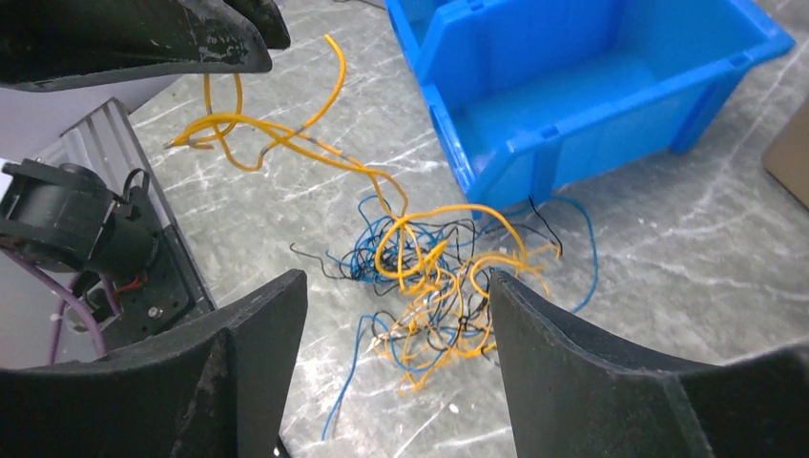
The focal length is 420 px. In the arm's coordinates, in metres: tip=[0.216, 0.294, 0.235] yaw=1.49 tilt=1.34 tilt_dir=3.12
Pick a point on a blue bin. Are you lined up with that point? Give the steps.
Blue bin: pixel (571, 85)
Spot straight below the gripper: (472, 366)
Error right in the image ≈ 0.121 m
Error up in the image ≈ 0.272 m
Image right, in the arm's axes = (cos(yaw), sin(yaw)) = (cos(1.49), sin(1.49)) = (0.081, 0.997)
Image up, in the arm's axes = (-sin(yaw), cos(yaw)) = (-0.997, 0.081)
Move = error right × image right + error up × image up = 0.121 × (0.081, 0.997) + 0.272 × (-0.997, 0.081) = (-0.261, 0.143) m
New position = tip + move = (0.216, 0.294) + (-0.261, 0.143) = (-0.045, 0.437) m
Length of the move = √((-0.261)² + 0.143²) = 0.298 m
Lined up (within 0.02 m)? 0.298 ≥ 0.02, so no
